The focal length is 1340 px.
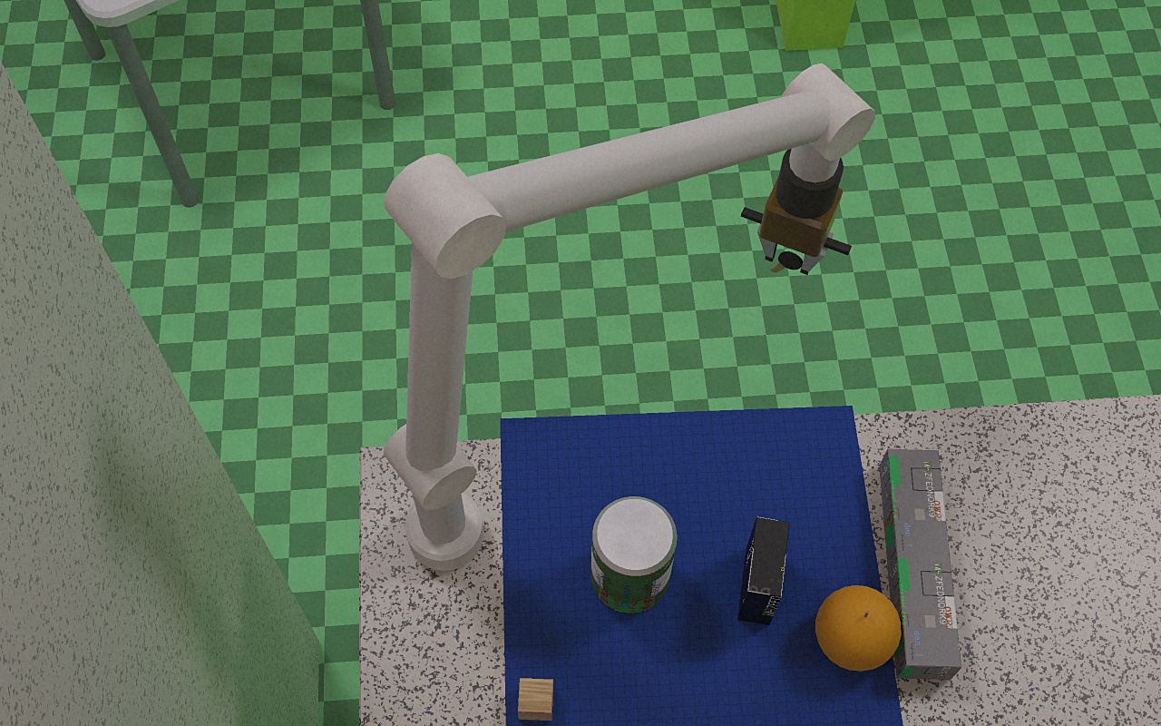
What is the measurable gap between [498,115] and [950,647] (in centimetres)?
142.0

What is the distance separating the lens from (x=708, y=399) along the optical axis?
6.840 ft

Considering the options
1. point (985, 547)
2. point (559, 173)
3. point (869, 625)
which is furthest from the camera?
point (985, 547)

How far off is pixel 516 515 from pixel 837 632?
1.060ft

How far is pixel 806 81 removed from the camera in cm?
110.0

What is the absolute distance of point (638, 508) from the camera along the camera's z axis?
3.880 ft

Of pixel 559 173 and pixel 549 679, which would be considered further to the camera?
pixel 549 679

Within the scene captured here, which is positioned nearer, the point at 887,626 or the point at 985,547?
the point at 887,626

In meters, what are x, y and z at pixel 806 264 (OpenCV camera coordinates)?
(0.219, -0.095, 1.298)

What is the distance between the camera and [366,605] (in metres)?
1.253

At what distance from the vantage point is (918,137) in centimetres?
233.2

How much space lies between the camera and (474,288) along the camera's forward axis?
2178mm

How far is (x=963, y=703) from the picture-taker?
1213 millimetres

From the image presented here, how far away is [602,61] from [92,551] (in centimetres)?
165.4

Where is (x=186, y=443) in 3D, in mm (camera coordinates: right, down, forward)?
(-360, 73, 1226)

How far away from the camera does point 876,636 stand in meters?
1.175

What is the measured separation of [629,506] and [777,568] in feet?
0.468
